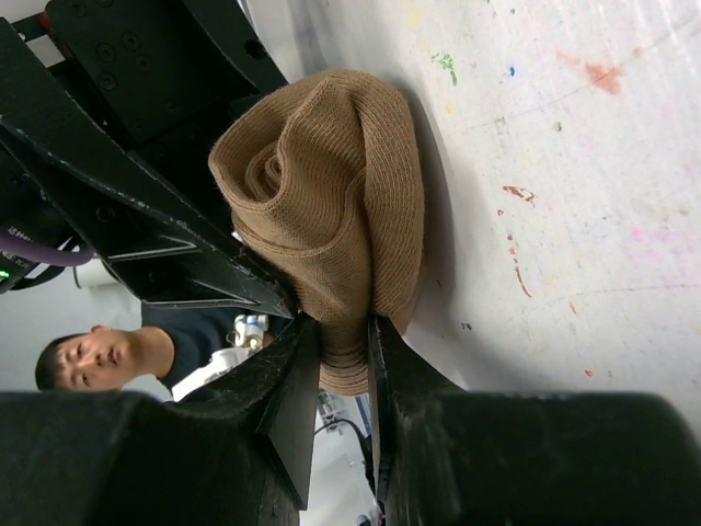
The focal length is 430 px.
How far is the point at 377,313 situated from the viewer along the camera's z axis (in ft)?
0.415

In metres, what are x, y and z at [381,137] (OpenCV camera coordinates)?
(0.005, -0.030, 0.103)

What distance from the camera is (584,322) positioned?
2.93 inches

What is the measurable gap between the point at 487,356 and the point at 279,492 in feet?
0.233

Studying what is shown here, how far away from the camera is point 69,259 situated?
0.634ft

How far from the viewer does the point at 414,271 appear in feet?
0.390

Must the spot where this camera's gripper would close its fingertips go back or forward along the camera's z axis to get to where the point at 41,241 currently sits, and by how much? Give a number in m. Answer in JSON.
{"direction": "forward", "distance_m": 0.052}

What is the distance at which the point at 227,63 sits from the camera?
0.506 ft

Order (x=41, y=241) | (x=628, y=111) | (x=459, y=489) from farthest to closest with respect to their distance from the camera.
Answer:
(x=41, y=241), (x=628, y=111), (x=459, y=489)

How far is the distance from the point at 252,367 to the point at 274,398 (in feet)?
0.058

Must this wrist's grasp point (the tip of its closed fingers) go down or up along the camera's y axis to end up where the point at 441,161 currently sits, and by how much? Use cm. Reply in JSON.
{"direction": "up", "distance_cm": 4.3}

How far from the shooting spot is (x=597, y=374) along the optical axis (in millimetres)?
75

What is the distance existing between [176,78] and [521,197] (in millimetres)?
142

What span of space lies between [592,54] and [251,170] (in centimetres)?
8.2

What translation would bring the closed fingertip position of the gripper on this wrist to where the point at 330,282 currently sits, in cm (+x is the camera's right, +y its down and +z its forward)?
(-0.2, -1.3, -3.5)

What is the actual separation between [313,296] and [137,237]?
0.249 feet

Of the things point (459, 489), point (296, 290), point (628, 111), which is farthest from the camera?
point (296, 290)

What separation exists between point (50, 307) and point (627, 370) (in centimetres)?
189.8

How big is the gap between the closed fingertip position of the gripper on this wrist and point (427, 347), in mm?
36

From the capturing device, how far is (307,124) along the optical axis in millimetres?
105

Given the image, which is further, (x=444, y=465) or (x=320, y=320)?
(x=320, y=320)

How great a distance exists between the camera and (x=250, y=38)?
160 millimetres

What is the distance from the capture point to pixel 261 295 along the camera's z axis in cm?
12.9

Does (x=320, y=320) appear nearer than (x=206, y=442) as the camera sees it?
No

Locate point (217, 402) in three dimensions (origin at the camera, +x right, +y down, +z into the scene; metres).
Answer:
(-0.023, 0.023, 0.071)

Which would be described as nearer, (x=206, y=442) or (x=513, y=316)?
(x=206, y=442)

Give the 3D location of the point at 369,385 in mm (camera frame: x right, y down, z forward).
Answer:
(2, 23, 81)
